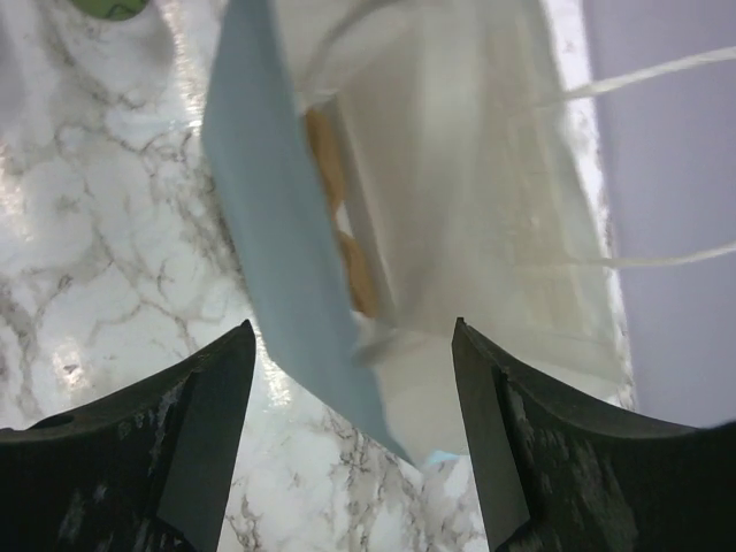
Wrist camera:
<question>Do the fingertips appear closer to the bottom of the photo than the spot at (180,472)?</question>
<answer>no</answer>
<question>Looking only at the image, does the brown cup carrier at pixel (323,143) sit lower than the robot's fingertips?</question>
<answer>no</answer>
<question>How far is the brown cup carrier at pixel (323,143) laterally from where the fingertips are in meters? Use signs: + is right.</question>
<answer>-0.034</answer>
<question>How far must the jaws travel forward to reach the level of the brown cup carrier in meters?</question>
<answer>0.266</answer>
